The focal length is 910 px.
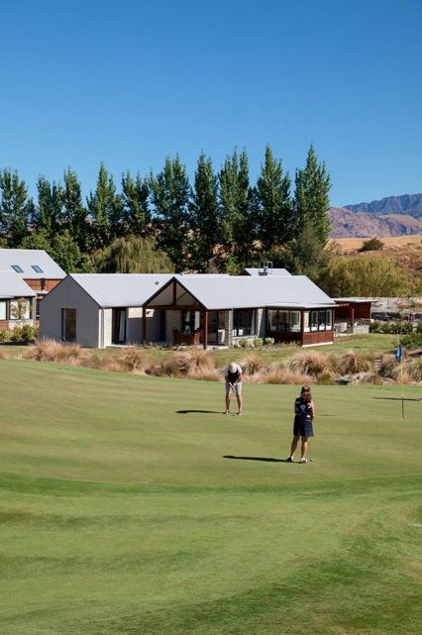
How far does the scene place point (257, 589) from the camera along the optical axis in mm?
9109

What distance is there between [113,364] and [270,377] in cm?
635

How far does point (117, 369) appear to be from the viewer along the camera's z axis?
34062 millimetres

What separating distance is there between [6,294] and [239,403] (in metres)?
39.9

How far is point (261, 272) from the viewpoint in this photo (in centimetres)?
6469

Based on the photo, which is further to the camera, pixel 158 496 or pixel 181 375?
pixel 181 375

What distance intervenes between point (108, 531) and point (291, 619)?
3628mm

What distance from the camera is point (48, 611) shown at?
8.26 m

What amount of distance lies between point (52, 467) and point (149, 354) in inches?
1252

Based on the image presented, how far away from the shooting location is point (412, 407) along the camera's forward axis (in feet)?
78.7

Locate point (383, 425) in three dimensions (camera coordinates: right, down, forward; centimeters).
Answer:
(387, 242, 2039)

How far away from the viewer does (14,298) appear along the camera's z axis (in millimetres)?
59406

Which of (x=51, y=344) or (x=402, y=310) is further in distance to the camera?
(x=402, y=310)

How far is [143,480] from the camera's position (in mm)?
14312

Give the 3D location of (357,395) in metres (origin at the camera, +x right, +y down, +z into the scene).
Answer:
(4.22, 2.26, 26.31)

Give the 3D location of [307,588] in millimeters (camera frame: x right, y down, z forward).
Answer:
(975, 2741, 9195)

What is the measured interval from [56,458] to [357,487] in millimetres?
5115

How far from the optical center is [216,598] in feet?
28.8

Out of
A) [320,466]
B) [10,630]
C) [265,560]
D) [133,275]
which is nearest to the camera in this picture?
[10,630]

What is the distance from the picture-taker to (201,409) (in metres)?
22.1

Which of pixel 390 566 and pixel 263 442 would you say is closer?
pixel 390 566

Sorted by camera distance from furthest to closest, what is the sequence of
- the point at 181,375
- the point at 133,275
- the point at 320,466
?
the point at 133,275 > the point at 181,375 > the point at 320,466

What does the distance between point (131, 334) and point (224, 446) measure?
117 ft
